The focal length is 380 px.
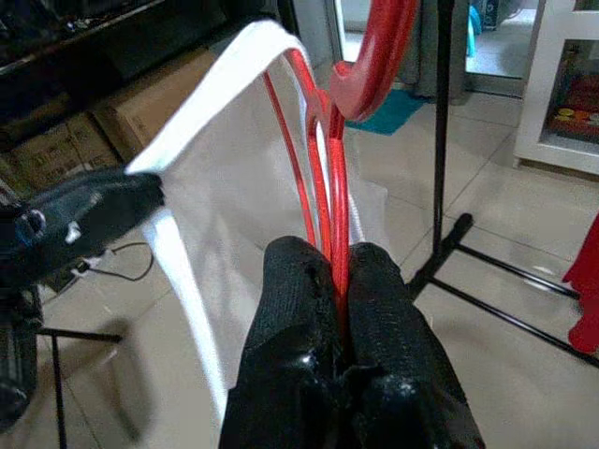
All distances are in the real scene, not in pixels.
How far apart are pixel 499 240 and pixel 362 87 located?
1115mm

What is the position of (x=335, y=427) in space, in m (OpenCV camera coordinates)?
(0.006, 0.034, 0.062)

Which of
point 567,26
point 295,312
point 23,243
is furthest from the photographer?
point 567,26

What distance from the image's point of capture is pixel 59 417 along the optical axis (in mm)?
873

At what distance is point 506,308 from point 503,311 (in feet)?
0.038

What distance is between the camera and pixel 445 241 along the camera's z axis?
3.469 ft

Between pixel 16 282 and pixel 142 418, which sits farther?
pixel 142 418

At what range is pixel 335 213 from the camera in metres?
0.080

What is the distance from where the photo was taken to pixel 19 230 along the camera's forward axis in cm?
13.7

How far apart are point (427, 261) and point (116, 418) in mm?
908

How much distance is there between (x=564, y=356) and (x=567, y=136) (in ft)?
2.158

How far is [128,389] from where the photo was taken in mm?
996

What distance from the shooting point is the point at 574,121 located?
1.079m

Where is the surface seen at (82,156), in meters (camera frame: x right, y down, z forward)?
(-0.858, -0.247, 1.463)

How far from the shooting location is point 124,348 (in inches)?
42.88

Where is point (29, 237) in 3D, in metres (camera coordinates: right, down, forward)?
(-0.101, 0.006, 0.138)

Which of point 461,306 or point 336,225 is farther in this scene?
point 461,306

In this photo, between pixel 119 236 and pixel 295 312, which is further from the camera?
pixel 119 236

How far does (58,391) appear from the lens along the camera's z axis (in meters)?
0.942

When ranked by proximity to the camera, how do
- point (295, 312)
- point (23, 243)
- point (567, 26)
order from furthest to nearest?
point (567, 26), point (23, 243), point (295, 312)

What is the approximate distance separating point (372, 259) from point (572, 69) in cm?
122.0

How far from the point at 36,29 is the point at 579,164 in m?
1.609

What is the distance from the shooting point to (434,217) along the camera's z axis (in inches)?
36.44
